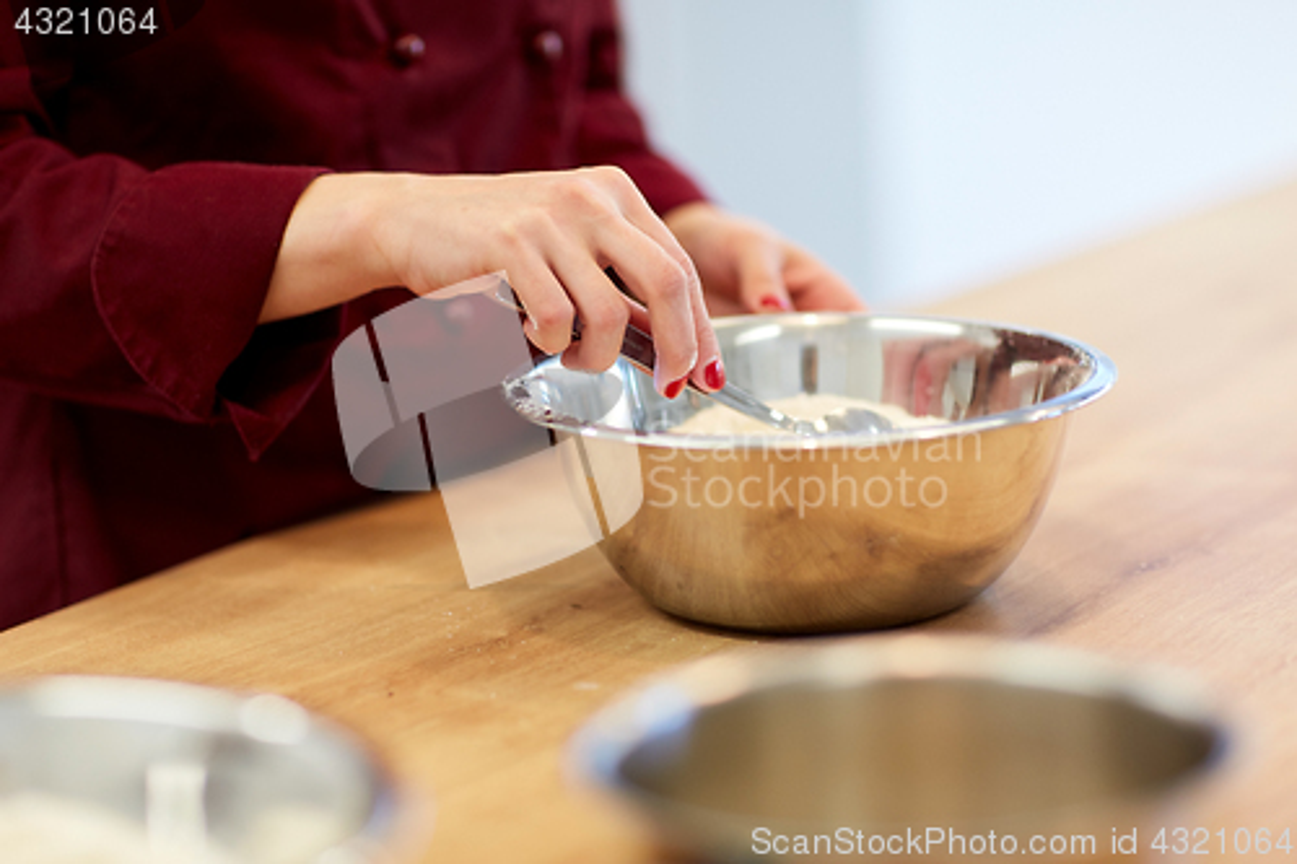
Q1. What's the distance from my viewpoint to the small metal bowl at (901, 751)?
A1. ~0.636 m.

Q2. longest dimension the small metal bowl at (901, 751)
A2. ~0.200 m.

